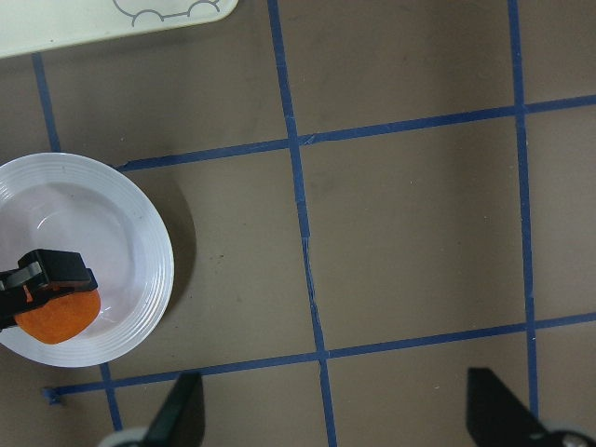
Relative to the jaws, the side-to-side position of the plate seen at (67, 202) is 25.4 centimeters left.
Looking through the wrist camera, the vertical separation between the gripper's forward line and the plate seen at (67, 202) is 4.7 centimeters up.
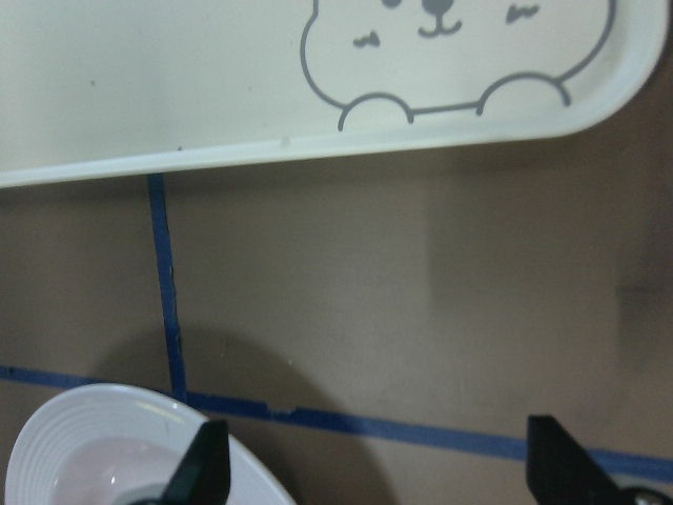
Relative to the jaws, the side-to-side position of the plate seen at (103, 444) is 13.7 centimeters left.
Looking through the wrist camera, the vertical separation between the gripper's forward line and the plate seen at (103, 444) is 5.5 centimeters down.
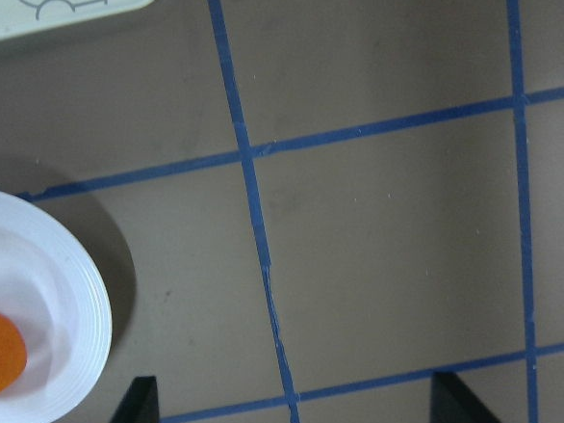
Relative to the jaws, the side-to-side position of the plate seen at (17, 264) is 22.7 centimeters left.
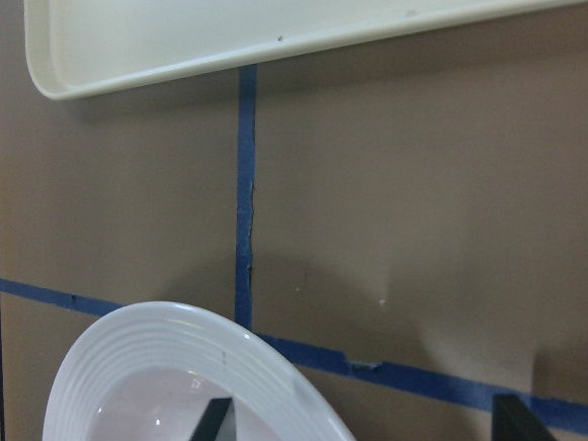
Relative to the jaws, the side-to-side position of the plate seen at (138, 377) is 10.0 centimeters left.
